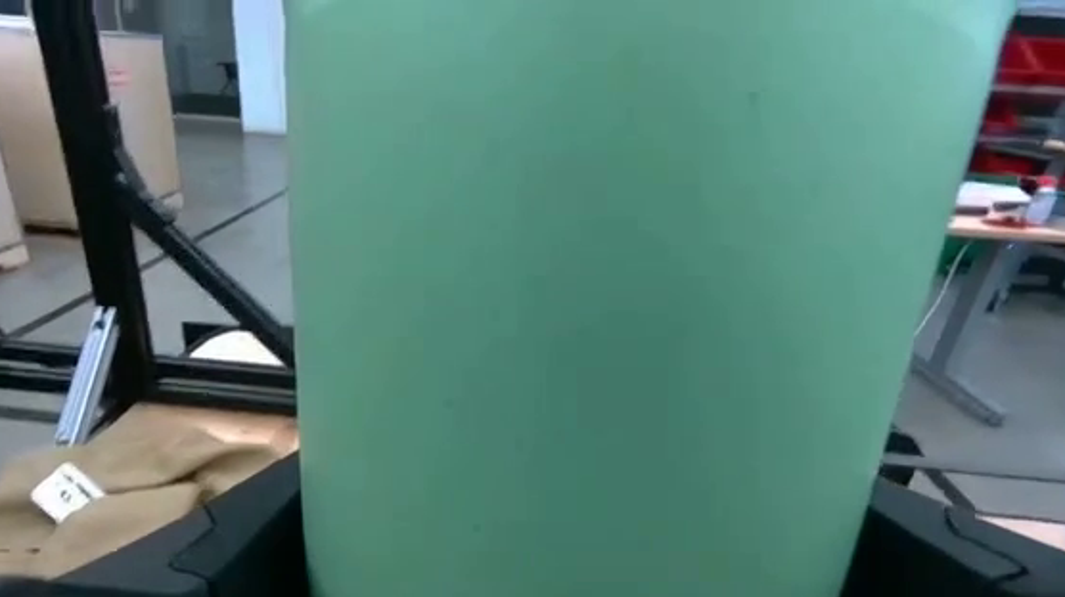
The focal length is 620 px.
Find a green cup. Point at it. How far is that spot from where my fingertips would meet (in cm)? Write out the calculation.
Where the fingertips would meet: at (547, 452), depth ≈ 10.9 cm
Green cup: at (640, 328), depth ≈ 5.0 cm
Ahead = object depth - fingertip depth = 5.0 - 10.9 = -5.9 cm
Right of the fingertips ≈ 0.2 cm
Down from the fingertips ≈ -2.0 cm
Distance = √(ahead² + right² + down²) = √((-5.9)² + 0.2² + (-2.0)²) = 6.2 cm
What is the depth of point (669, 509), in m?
0.05
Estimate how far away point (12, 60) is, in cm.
314.8
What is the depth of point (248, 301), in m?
0.59
